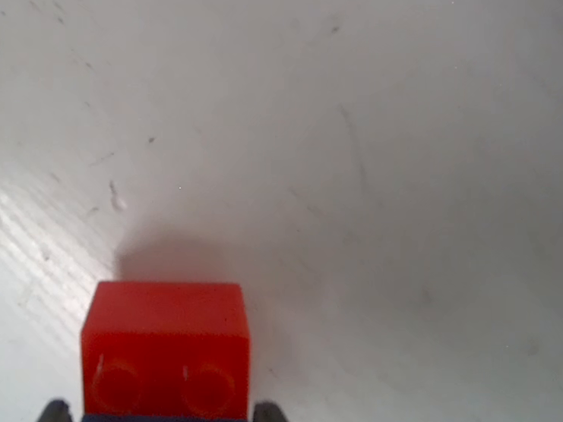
In camera coordinates, the red brick near (166, 344) has a depth of 87 mm.
In camera coordinates, the point at (37, 22) has a depth of 92 mm.
In camera coordinates, the point at (183, 372) has a depth of 89 mm.
